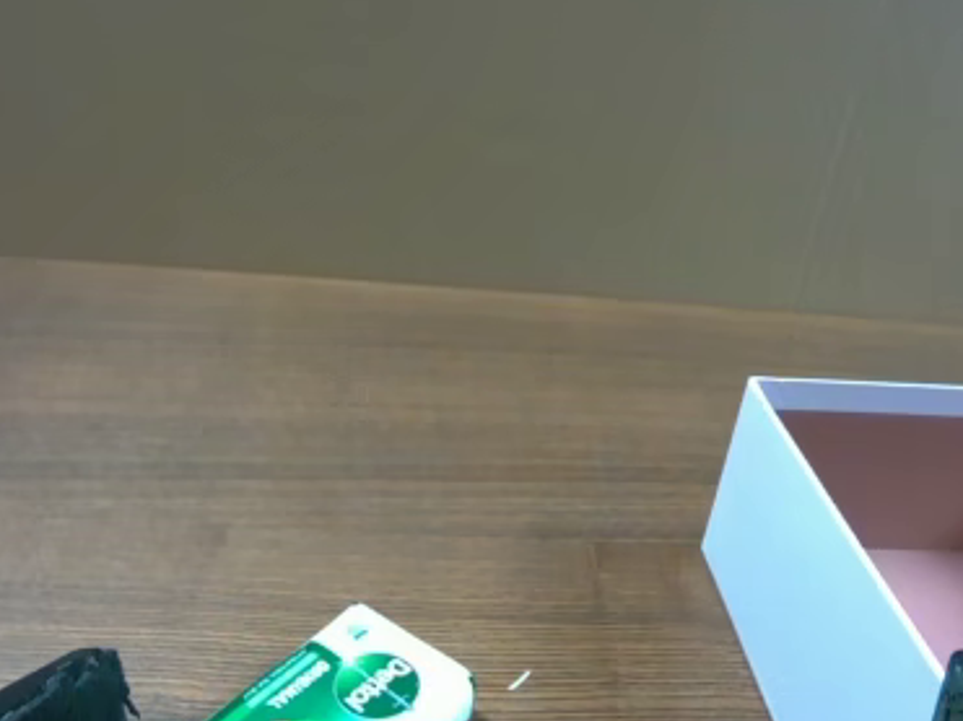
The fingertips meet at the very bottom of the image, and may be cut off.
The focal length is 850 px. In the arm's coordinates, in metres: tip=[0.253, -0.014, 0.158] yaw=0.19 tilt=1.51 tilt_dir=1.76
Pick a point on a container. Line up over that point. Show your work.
Container: at (795, 587)
Spot straight below the gripper: below the picture
Gap right in the picture ~ 0.106 m
Gap up in the picture ~ 0.159 m
Picture right, in the arm's axes = (cos(yaw), sin(yaw)) = (cos(0.19), sin(0.19)) = (0.982, 0.189)
Picture up, in the arm's axes = (-sin(yaw), cos(yaw)) = (-0.189, 0.982)
Move = gap right * picture right + gap up * picture up = 0.106 * (0.982, 0.189) + 0.159 * (-0.189, 0.982) = (0.074, 0.176) m
Goal = tip + move = (0.253, -0.014) + (0.074, 0.176) = (0.327, 0.162) m
Length of the move = sqrt(0.074**2 + 0.176**2) = 0.191 m
Lined up already (within 0.02 m)? 0.191 >= 0.02, so no
